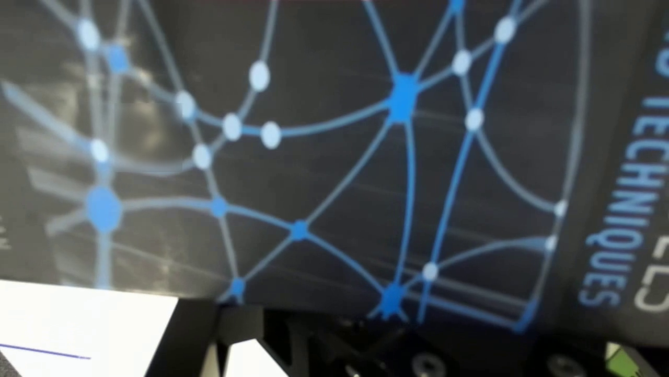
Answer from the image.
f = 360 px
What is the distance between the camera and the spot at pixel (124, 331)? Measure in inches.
Somewhere near 8.3 in.
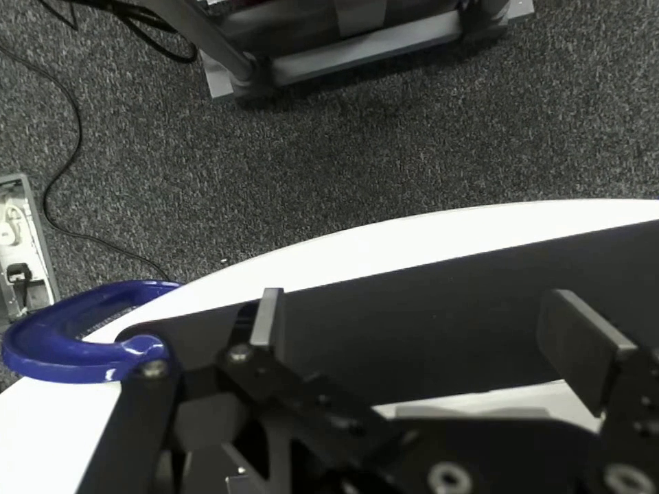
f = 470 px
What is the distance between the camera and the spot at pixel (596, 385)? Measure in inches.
Somewhere near 5.0 in.
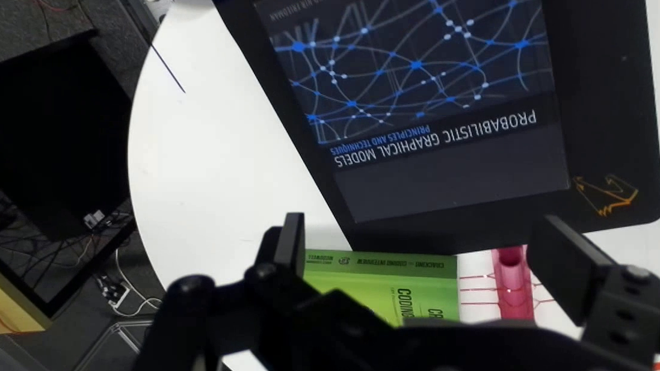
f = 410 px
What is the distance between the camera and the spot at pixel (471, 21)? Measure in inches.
Somewhere near 12.0 in.
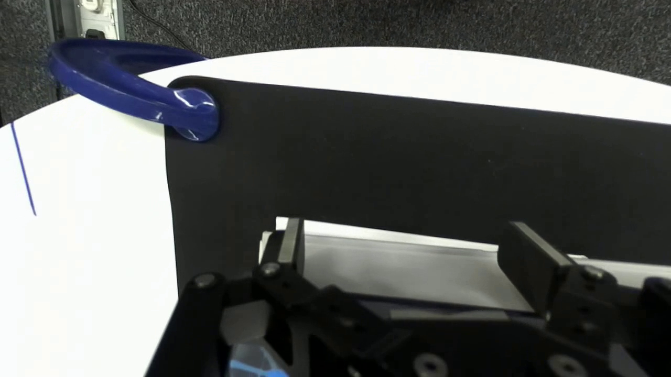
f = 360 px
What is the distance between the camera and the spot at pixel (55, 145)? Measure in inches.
Somewhere near 9.1 in.
